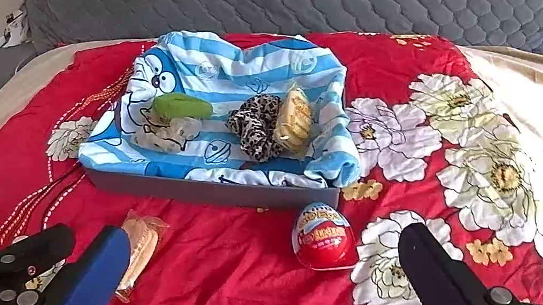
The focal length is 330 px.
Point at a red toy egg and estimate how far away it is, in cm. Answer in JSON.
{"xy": [324, 242], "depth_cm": 25.6}
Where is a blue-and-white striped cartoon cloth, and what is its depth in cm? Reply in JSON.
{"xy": [199, 64], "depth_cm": 47.6}
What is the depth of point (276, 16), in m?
0.681
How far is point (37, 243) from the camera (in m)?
0.121
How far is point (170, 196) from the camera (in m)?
0.352
